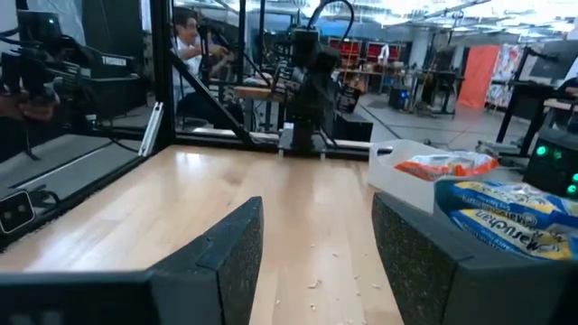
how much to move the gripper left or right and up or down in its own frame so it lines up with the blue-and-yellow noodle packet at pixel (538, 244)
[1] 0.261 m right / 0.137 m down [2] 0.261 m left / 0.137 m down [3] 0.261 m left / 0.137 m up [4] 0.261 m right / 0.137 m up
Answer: [1] 0.261 m right / 0.137 m down
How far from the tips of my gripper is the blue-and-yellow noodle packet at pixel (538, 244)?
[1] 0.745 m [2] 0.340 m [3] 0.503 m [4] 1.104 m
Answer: [2] 0.340 m
